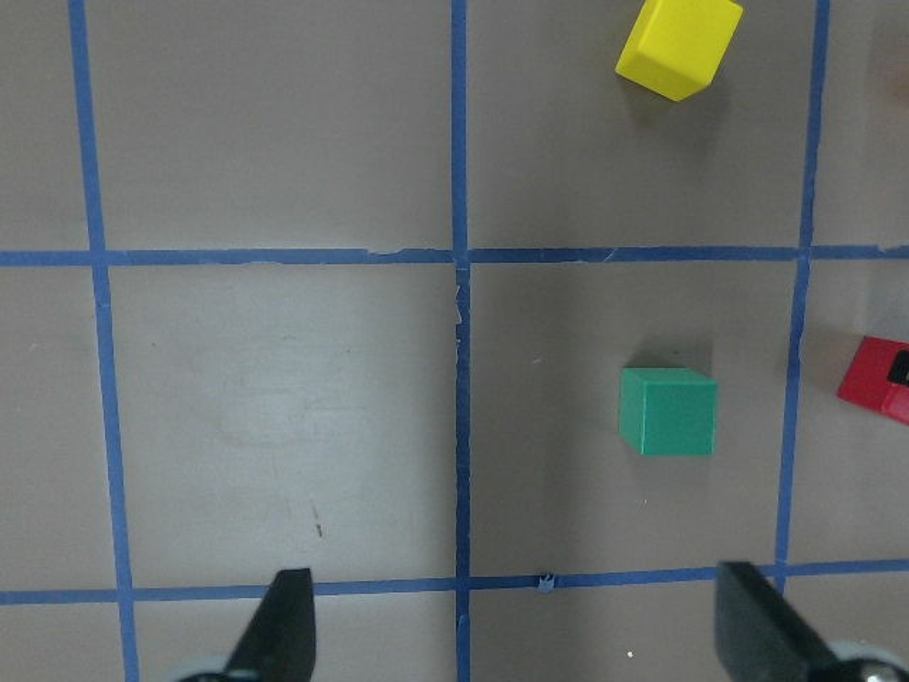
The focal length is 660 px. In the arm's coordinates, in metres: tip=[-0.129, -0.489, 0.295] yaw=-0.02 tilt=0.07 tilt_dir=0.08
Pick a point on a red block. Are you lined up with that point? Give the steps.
Red block: at (875, 384)
Spot straight below the gripper: (449, 380)
Error right in the image ≈ 0.288 m
Error up in the image ≈ -0.007 m
Image right, in the arm's axes = (cos(yaw), sin(yaw)) = (cos(-0.02), sin(-0.02)) = (1.000, -0.020)
Image up, in the arm's axes = (-sin(yaw), cos(yaw)) = (0.020, 1.000)
Move = error right * image right + error up * image up = 0.288 * (1.000, -0.020) + (-0.007) * (0.020, 1.000) = (0.288, -0.013) m
New position = tip + move = (-0.129, -0.489) + (0.288, -0.013) = (0.159, -0.502) m
Distance to move = sqrt(0.288^2 + (-0.013)^2) = 0.288 m
Lined up (within 0.02 m)? 0.288 >= 0.02, so no
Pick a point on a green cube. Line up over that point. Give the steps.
Green cube: at (668, 411)
Spot straight below the gripper: (449, 380)
Error right in the image ≈ 0.137 m
Error up in the image ≈ -0.016 m
Image right, in the arm's axes = (cos(yaw), sin(yaw)) = (cos(-0.02), sin(-0.02)) = (1.000, -0.020)
Image up, in the arm's axes = (-sin(yaw), cos(yaw)) = (0.020, 1.000)
Move = error right * image right + error up * image up = 0.137 * (1.000, -0.020) + (-0.016) * (0.020, 1.000) = (0.137, -0.019) m
New position = tip + move = (-0.129, -0.489) + (0.137, -0.019) = (0.008, -0.508) m
Distance to move = sqrt(0.137^2 + (-0.019)^2) = 0.138 m
Lined up before moving (within 0.02 m)? 0.138 >= 0.02, so no
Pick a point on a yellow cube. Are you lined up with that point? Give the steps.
Yellow cube: at (679, 39)
Spot straight below the gripper: (449, 380)
Error right in the image ≈ 0.138 m
Error up in the image ≈ 0.209 m
Image right, in the arm's axes = (cos(yaw), sin(yaw)) = (cos(-0.02), sin(-0.02)) = (1.000, -0.020)
Image up, in the arm's axes = (-sin(yaw), cos(yaw)) = (0.020, 1.000)
Move = error right * image right + error up * image up = 0.138 * (1.000, -0.020) + 0.209 * (0.020, 1.000) = (0.142, 0.206) m
New position = tip + move = (-0.129, -0.489) + (0.142, 0.206) = (0.013, -0.283) m
Distance to move = sqrt(0.142^2 + 0.206^2) = 0.250 m
Lined up (within 0.02 m)? 0.250 >= 0.02, so no
